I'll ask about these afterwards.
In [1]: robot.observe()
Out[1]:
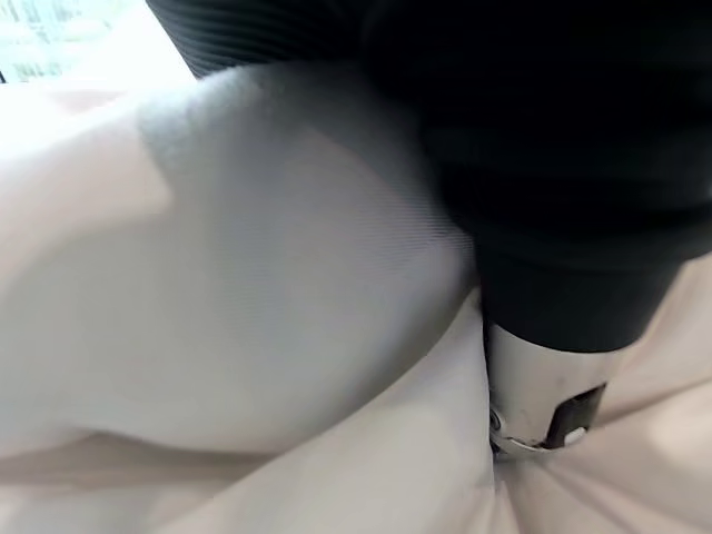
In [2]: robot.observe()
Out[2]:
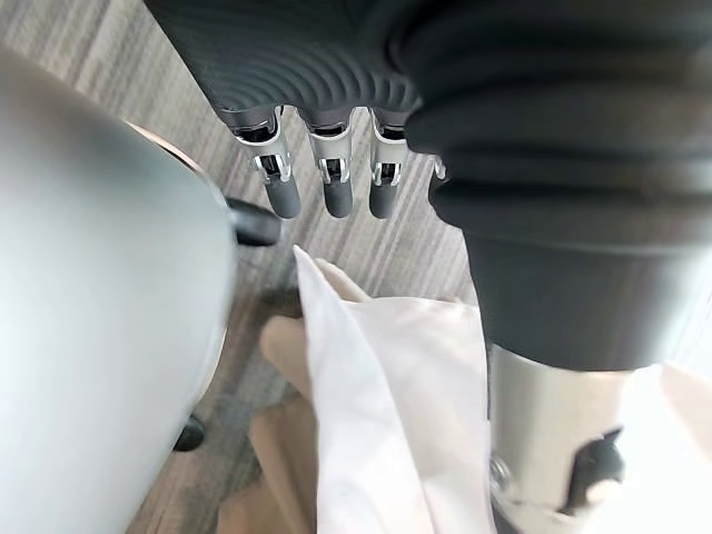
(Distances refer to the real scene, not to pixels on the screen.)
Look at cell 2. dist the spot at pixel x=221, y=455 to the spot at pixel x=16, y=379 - 56 cm
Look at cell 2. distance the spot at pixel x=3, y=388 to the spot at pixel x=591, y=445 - 15 cm
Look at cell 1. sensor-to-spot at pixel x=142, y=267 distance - 9 cm
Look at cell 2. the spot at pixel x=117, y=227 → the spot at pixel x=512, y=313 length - 15 cm
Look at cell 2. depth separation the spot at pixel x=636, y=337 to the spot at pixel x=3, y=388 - 3 cm
